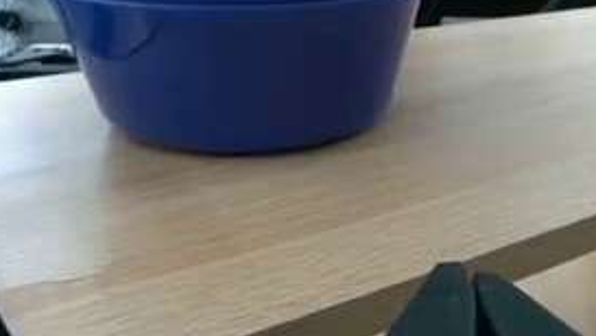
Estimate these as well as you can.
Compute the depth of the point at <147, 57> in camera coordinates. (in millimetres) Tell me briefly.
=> From the viewpoint of this photo, the point at <147, 57> is 188 mm away.
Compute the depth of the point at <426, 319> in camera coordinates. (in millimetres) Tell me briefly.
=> From the viewpoint of this photo, the point at <426, 319> is 84 mm away.
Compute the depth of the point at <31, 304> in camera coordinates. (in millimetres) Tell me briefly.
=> From the viewpoint of this photo, the point at <31, 304> is 140 mm away.
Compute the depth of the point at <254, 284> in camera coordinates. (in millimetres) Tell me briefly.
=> From the viewpoint of this photo, the point at <254, 284> is 140 mm away.
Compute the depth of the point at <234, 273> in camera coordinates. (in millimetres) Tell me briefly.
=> From the viewpoint of this photo, the point at <234, 273> is 145 mm away.
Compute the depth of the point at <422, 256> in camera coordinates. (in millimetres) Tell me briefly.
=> From the viewpoint of this photo, the point at <422, 256> is 149 mm away.
